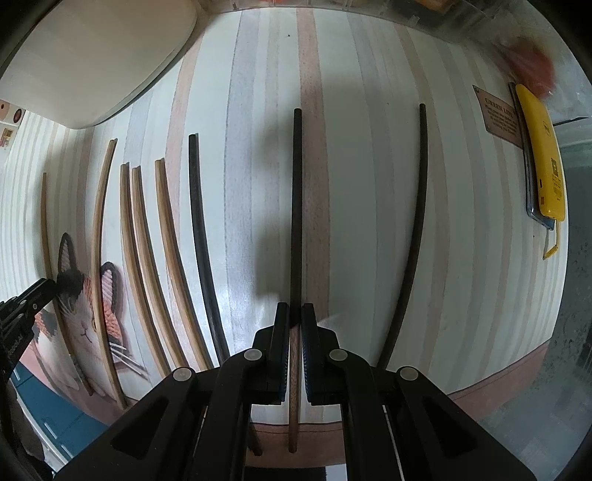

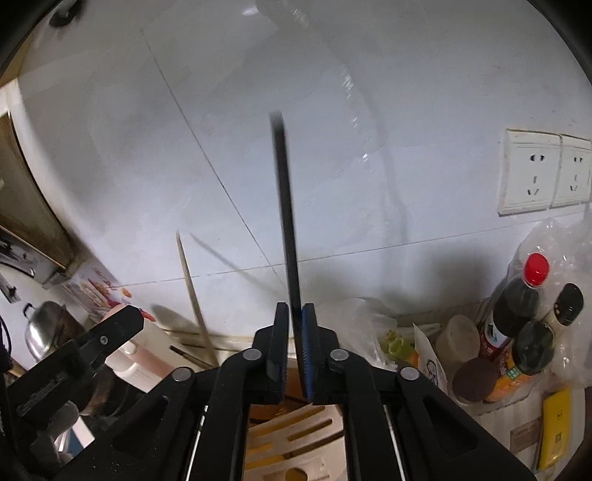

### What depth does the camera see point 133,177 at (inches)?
about 7.4in

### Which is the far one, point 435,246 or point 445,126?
point 435,246

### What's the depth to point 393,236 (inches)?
about 7.9in

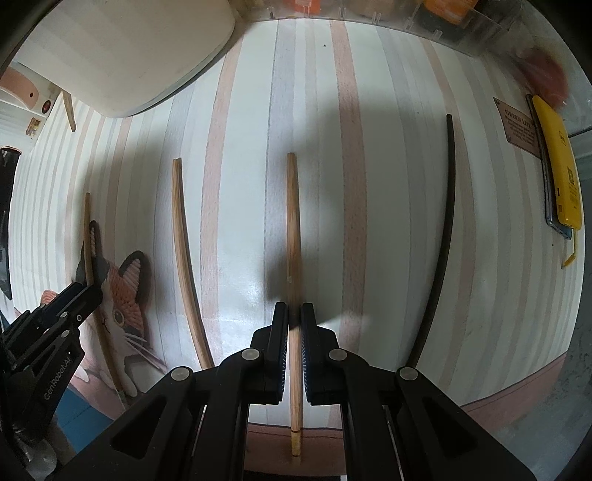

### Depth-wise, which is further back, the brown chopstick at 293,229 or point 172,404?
the brown chopstick at 293,229

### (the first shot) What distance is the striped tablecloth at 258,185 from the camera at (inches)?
about 4.4in

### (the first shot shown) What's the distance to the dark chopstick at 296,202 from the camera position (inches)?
about 4.4in

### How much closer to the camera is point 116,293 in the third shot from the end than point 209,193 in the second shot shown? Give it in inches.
2.9in

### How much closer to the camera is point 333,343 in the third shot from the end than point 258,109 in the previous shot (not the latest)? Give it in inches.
1.9in

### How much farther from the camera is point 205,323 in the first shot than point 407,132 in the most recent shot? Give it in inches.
0.8in

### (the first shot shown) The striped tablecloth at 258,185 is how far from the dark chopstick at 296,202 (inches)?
about 0.8in

